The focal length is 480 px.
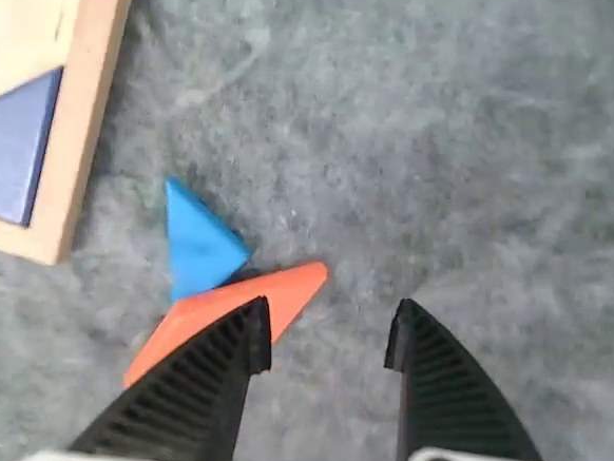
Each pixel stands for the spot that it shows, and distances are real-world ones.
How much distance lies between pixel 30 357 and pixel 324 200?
115 millimetres

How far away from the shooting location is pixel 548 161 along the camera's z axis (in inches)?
6.05

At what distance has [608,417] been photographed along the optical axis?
18.3 cm

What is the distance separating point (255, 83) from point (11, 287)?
10.3cm

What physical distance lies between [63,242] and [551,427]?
0.185m

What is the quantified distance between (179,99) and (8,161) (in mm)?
52

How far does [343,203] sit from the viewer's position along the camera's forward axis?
0.154 metres

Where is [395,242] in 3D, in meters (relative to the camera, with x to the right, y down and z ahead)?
(0.029, 0.004, 0.159)

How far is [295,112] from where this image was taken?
0.474ft

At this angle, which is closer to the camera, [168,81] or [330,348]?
[168,81]

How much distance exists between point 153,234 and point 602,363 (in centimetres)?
16.5

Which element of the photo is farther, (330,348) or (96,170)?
(330,348)

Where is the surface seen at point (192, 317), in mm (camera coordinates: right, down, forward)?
(-35, 27, 146)

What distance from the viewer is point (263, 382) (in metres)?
0.172

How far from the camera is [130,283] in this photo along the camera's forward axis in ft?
0.514

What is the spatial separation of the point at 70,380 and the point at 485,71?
0.171 meters

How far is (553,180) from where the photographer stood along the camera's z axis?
156 millimetres

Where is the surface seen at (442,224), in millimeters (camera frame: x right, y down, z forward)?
(44, -2, 158)

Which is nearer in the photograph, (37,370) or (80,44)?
(80,44)

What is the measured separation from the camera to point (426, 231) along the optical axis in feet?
0.520

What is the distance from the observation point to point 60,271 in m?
0.154
